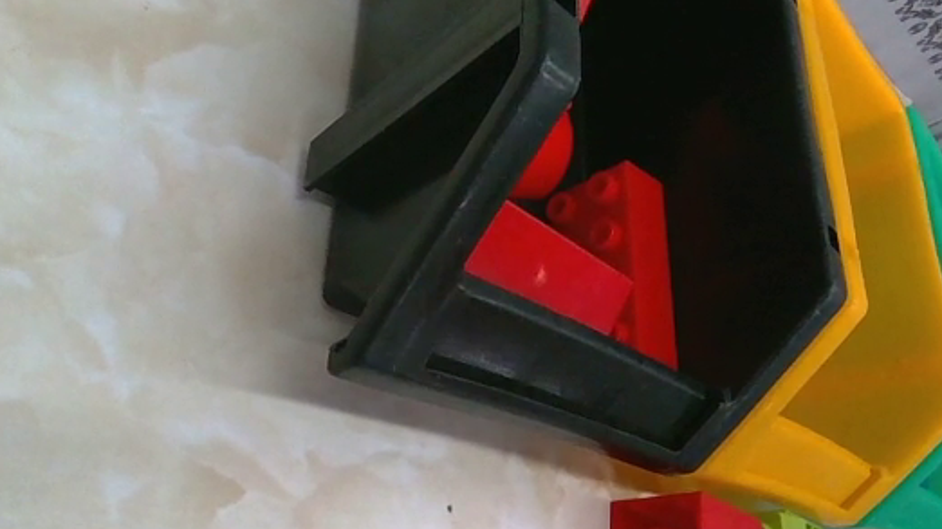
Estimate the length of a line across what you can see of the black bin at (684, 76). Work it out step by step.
Actual size ≈ 13.2 cm
Edge pixels: (332, 197), (829, 197)
Size in the image = 829 - 332 = 497 px
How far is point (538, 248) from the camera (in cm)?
17.4
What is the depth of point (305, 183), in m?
0.169
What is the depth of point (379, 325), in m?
0.129
